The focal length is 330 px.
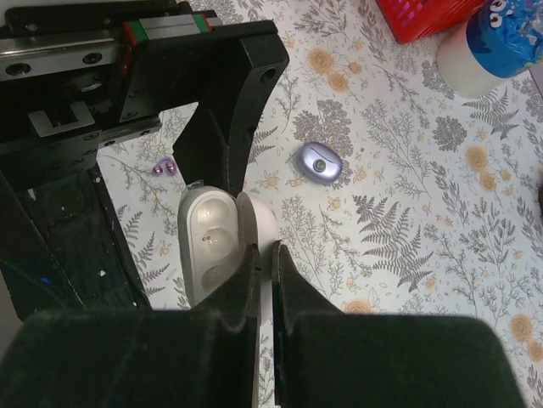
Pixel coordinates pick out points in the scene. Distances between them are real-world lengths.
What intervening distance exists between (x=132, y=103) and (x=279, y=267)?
0.085 metres

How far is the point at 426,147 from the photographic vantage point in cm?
50.6

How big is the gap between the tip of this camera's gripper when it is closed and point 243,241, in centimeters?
1.5

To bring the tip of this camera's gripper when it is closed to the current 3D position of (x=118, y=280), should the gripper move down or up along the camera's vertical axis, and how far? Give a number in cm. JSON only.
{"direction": "down", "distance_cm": 6.8}

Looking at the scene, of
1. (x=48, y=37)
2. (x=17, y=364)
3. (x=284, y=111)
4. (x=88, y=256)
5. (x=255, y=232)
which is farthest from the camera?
(x=284, y=111)

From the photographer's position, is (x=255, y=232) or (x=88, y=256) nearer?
(x=255, y=232)

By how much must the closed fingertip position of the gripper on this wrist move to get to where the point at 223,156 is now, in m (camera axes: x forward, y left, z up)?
(0.007, 0.021, 0.043)

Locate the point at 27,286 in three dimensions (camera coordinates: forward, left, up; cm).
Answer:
(37.1, 27.5, -8.8)

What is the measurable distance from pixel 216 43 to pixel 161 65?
0.83 inches

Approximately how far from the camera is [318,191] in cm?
45.9

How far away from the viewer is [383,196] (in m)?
0.478

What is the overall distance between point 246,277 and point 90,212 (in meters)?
0.365

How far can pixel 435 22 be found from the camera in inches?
18.44

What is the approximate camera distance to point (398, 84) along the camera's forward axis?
20.16 inches

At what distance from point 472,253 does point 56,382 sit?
566 mm

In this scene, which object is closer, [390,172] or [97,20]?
[97,20]

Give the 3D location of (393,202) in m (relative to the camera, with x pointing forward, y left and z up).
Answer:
(0.480, -0.175, 0.007)

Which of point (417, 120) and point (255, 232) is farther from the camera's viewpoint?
point (417, 120)

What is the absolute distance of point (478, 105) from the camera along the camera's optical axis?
1.765 feet

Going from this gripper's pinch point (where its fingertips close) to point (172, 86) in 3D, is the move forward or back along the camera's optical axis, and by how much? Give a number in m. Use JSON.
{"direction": "back", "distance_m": 0.018}

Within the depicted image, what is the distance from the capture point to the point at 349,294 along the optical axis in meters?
0.446

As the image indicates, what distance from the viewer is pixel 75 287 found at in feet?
1.255

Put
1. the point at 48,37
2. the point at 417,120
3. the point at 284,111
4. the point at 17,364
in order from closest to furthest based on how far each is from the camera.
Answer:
the point at 17,364 < the point at 48,37 < the point at 284,111 < the point at 417,120

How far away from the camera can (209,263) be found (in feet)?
0.501

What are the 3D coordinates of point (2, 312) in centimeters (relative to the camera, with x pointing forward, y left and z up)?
(36.3, 29.6, -11.5)

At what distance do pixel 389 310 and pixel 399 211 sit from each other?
0.140 metres
